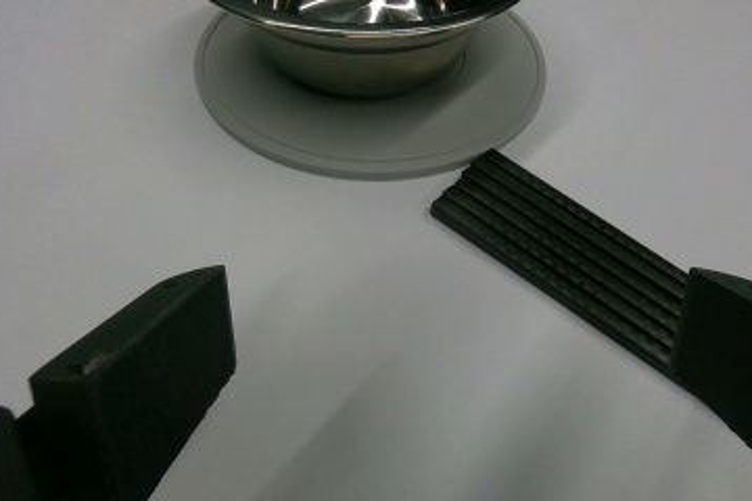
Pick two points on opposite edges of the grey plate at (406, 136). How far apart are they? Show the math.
Real size ≈ 14.3 cm
Opposite edges: (201, 97), (542, 95)
Apparent size = √((542 - 201)² + (97 - 95)²) = 341 px
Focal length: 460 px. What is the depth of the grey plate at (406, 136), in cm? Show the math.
Distance from the camera = focal length · real size / apparent size = 460 · 14.3 / 341 = 19.3 cm
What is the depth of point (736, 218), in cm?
17.0
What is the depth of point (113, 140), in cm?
17.4
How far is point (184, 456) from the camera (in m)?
0.115
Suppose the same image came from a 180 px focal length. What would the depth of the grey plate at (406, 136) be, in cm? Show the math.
Distance from the camera = focal length · real size / apparent size = 180 · 14.3 / 341 = 7.5 cm
